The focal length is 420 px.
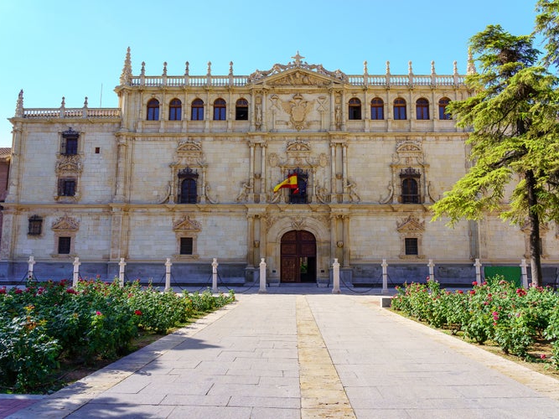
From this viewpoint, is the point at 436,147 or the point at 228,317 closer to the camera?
the point at 228,317

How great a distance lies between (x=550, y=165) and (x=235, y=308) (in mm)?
13502

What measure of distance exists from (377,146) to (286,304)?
18.2m

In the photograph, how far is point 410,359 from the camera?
849cm

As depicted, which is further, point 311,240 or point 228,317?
point 311,240

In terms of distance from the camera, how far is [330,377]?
713 centimetres

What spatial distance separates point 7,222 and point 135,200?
9787mm

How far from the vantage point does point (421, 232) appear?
3231 centimetres

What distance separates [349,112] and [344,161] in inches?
168

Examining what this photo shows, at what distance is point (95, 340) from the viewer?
7.72 m

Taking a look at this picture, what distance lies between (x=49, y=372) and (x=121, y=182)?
2847cm

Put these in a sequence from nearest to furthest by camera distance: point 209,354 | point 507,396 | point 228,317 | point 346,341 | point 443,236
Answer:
point 507,396
point 209,354
point 346,341
point 228,317
point 443,236

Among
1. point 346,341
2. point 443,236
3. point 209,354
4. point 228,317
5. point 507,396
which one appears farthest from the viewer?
point 443,236

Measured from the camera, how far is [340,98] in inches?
1331

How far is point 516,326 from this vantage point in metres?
8.70

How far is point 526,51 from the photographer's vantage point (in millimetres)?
19189

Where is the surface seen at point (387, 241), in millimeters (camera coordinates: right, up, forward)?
(8305, -2475, 32427)

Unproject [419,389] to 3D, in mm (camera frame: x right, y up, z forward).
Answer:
(2144, -2752, 6457)

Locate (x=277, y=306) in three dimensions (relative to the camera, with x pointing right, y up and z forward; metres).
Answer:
(-0.07, -4.31, 18.91)

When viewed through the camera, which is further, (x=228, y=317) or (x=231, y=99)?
(x=231, y=99)

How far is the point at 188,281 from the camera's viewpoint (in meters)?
32.4

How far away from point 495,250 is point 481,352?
25.8 meters

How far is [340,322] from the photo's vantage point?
45.6ft
